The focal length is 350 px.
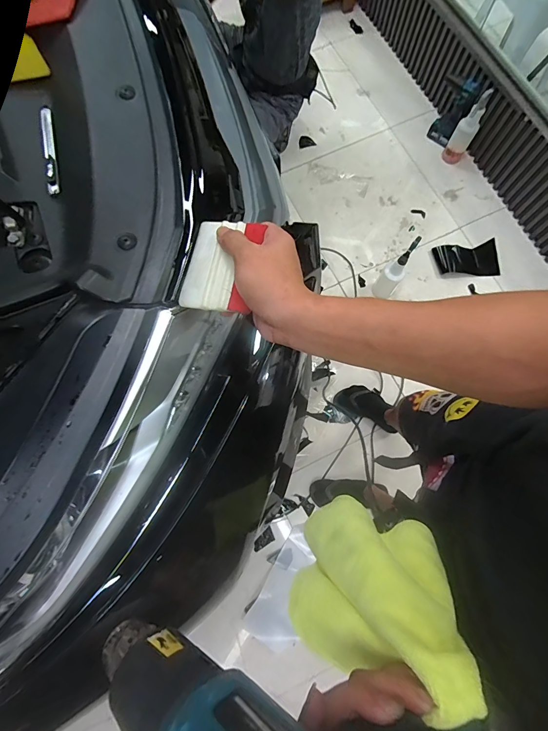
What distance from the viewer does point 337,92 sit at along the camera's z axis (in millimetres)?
1694

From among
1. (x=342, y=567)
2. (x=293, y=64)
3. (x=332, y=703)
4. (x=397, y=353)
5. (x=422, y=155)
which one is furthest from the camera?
(x=422, y=155)

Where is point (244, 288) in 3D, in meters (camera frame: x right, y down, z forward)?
(-0.026, -0.067, 0.305)

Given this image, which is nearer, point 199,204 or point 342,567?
point 342,567

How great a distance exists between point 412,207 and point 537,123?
498mm

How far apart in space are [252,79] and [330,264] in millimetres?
736

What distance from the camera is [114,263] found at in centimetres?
32.5

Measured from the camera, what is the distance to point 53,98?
16.46 inches

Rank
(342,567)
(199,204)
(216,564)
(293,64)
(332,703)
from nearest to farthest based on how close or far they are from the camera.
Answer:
1. (332,703)
2. (342,567)
3. (199,204)
4. (216,564)
5. (293,64)

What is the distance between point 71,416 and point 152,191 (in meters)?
0.235

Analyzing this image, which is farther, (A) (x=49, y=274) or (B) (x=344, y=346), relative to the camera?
(A) (x=49, y=274)

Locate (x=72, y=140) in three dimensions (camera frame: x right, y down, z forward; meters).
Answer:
(-0.227, -0.253, 0.395)

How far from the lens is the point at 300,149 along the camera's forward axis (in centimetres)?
164.3

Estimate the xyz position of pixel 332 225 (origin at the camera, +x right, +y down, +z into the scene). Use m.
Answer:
(0.258, -0.615, 1.535)

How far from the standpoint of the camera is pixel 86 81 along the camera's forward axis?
410 mm

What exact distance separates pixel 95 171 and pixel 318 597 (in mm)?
489

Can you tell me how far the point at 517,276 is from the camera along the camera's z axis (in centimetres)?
148.8

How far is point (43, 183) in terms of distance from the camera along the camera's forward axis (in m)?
0.385

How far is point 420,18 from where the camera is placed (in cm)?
154.8

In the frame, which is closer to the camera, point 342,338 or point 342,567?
point 342,338

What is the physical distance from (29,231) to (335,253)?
128.8cm

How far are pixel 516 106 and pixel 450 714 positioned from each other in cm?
184.8

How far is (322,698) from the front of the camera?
0.216 metres
